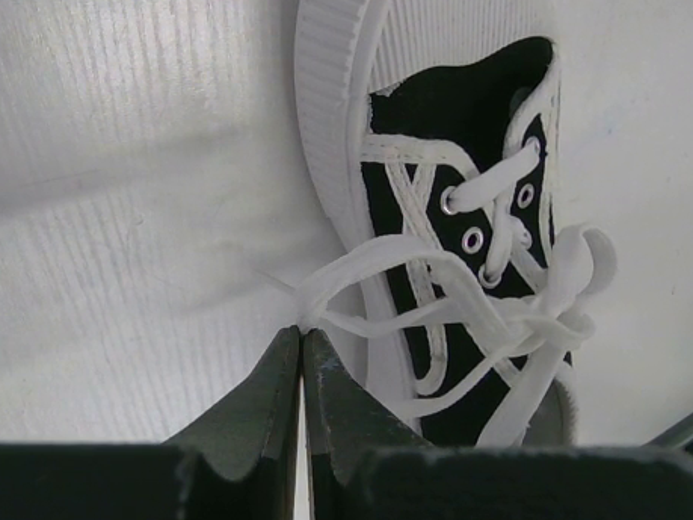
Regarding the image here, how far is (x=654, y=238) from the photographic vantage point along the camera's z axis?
14.51 inches

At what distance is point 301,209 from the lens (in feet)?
0.700

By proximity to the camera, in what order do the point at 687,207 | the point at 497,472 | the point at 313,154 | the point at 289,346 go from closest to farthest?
the point at 497,472 < the point at 289,346 < the point at 313,154 < the point at 687,207

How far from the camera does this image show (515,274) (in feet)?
0.658

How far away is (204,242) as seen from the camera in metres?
0.197

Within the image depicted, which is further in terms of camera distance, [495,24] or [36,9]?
[495,24]

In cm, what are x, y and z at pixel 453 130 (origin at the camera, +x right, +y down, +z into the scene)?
(3.2, -3.9, 18.1)

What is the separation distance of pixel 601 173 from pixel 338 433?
0.887 ft

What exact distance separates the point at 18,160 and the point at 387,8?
10.6cm

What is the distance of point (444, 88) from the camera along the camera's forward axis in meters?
0.176

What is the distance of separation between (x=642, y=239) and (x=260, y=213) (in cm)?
25.8

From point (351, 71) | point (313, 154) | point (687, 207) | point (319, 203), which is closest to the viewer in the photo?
point (351, 71)

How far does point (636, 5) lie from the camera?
270 millimetres

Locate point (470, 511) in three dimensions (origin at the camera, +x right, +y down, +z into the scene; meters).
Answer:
(0.007, 0.013, 0.031)

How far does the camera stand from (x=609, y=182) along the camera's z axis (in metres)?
0.316

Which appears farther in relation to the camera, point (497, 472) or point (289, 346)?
point (289, 346)

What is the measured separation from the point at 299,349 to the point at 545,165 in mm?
125

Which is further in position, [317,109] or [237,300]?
[237,300]

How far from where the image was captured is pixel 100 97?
6.29 inches

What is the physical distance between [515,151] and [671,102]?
173mm

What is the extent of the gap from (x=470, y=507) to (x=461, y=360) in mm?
178

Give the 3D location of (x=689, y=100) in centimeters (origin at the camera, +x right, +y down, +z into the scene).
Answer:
(18.2, -8.5, 32.6)

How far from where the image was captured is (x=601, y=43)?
10.53 inches
